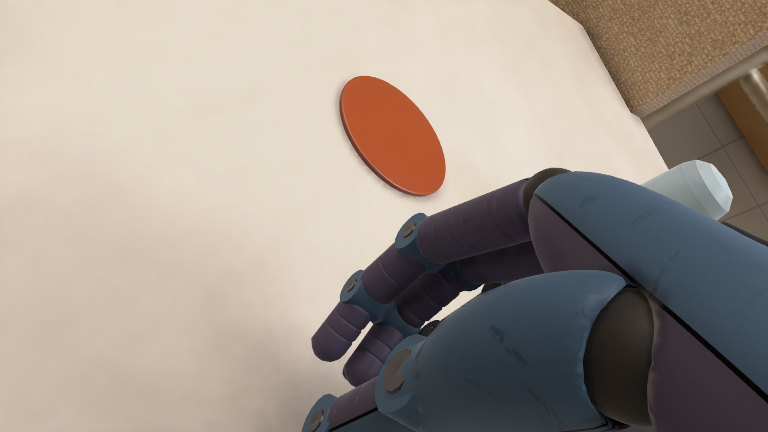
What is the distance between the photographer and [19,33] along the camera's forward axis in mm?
213

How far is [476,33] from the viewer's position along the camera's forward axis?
58.4 centimetres

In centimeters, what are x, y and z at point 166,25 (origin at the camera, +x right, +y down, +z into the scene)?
(-11.5, -10.0, 27.1)

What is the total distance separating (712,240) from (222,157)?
0.724 ft

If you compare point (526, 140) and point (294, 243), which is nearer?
point (294, 243)

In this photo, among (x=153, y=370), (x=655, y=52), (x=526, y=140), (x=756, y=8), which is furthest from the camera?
(x=655, y=52)

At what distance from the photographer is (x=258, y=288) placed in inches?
9.22

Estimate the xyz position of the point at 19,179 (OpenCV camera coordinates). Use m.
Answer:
(-0.133, -0.013, 0.187)

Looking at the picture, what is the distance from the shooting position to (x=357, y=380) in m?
0.191

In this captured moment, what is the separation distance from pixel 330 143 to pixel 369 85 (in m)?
0.076

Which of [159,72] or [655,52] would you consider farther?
[655,52]

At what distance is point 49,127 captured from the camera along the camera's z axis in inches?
8.02

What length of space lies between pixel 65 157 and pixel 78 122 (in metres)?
0.019

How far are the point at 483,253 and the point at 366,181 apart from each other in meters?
0.159

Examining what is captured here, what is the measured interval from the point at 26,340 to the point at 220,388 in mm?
68

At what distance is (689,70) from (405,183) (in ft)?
2.524

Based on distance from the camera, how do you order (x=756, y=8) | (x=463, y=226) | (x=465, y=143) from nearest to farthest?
(x=463, y=226) < (x=465, y=143) < (x=756, y=8)

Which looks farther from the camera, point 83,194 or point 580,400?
point 83,194

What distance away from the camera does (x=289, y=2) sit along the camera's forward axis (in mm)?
358

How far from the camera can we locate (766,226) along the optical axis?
57.32 inches

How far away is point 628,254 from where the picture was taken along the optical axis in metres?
0.089

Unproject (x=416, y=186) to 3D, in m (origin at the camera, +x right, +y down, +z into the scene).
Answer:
(0.022, -0.020, 0.352)

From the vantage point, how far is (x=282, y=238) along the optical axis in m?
0.257
